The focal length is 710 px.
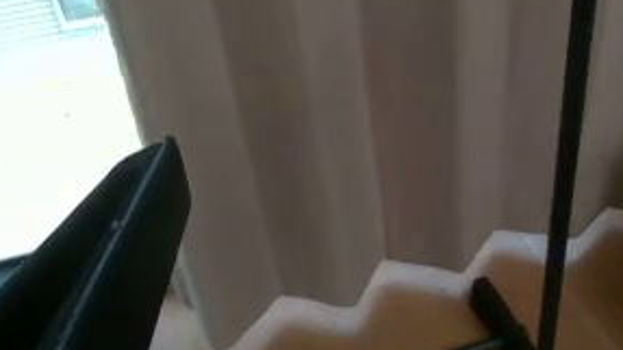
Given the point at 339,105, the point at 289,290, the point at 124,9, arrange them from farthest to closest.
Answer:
the point at 289,290, the point at 339,105, the point at 124,9

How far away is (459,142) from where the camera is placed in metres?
1.013

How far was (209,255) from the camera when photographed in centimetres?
97.9

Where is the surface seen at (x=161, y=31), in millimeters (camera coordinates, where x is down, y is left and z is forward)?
(-159, 163, 817)

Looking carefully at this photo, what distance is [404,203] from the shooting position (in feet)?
3.594

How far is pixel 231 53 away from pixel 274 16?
0.083m

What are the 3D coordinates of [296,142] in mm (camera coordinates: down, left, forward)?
(-42, 17, 935)

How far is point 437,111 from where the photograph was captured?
989mm

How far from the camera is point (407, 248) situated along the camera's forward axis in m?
1.148

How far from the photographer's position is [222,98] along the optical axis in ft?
2.972

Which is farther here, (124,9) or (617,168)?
(617,168)

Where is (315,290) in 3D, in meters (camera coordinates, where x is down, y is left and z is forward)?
(0.178, -0.009, 1.103)

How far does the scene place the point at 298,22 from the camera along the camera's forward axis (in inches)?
32.70

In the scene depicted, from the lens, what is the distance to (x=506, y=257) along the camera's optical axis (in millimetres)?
1206

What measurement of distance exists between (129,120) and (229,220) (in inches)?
11.41

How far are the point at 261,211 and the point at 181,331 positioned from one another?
268 millimetres

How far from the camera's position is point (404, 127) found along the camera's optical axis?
1015 millimetres

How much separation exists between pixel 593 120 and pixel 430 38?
1.007 ft

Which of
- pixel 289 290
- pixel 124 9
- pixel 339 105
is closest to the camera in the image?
pixel 124 9

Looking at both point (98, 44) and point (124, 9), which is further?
point (98, 44)

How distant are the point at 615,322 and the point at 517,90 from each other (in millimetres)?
396

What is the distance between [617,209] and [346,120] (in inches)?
22.60

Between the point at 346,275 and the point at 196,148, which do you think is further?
the point at 346,275
